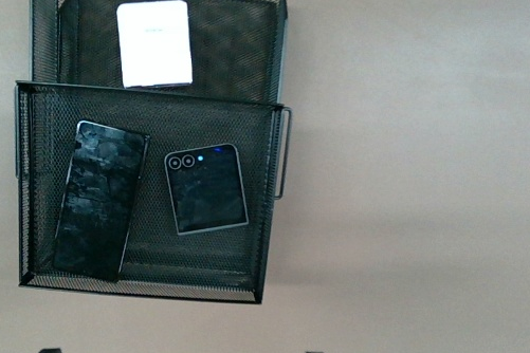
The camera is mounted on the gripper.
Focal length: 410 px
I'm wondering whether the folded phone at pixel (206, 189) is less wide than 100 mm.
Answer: yes
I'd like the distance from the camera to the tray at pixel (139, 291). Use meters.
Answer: 0.414 m or so.
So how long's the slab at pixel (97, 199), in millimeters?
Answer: Approximately 151 mm.
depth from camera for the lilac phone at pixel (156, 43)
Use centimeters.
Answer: 50.3 cm, roughly.
